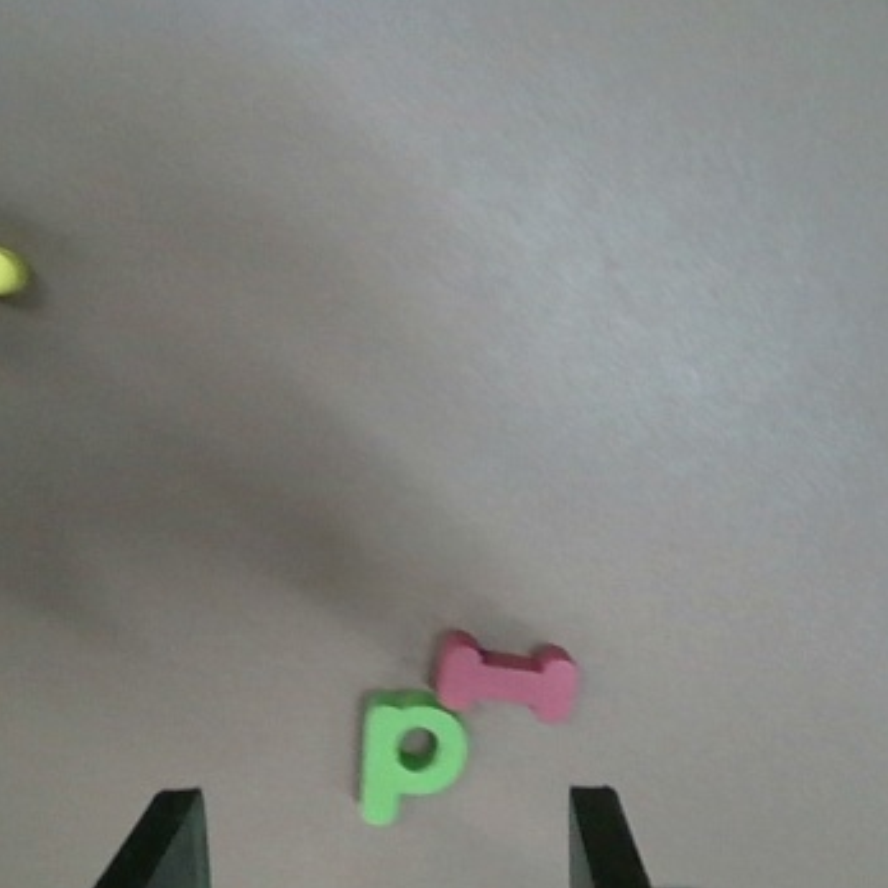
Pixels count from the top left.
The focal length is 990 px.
**Question:** What's the remaining forward stroke to the small green foam letter?
Options: 3 in | 12 in | 6 in | 1 in
**Answer:** 3 in

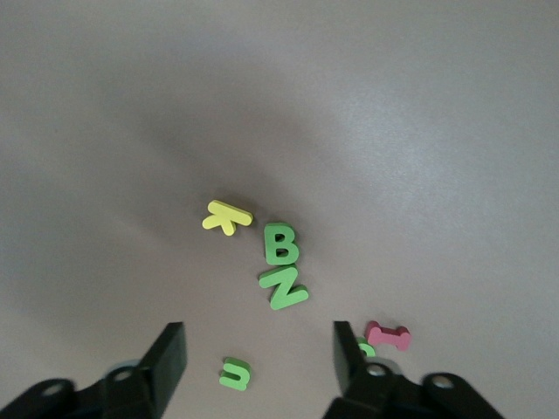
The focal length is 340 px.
**Question:** What's the remaining forward stroke to the small green foam letter at x=236, y=374?
Options: 10 in | 1 in | 5 in | 2 in
**Answer:** 5 in

